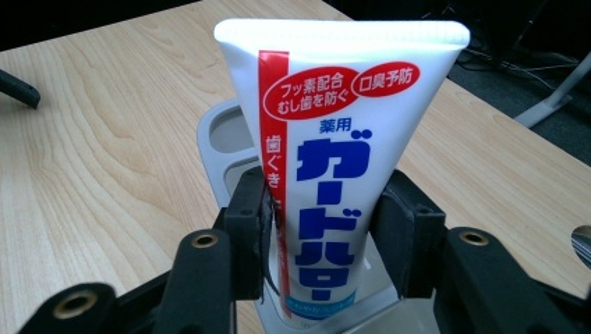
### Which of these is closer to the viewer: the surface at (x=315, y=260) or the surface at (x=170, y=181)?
surface at (x=315, y=260)

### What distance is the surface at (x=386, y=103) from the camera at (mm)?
67

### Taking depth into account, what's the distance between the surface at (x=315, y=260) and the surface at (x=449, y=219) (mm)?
201

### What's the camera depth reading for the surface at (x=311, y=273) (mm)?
96

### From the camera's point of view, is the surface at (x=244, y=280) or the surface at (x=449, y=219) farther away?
surface at (x=449, y=219)

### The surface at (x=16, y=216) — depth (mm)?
233

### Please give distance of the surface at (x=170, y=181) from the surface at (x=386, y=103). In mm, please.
232

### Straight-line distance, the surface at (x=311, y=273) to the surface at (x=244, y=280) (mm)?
27

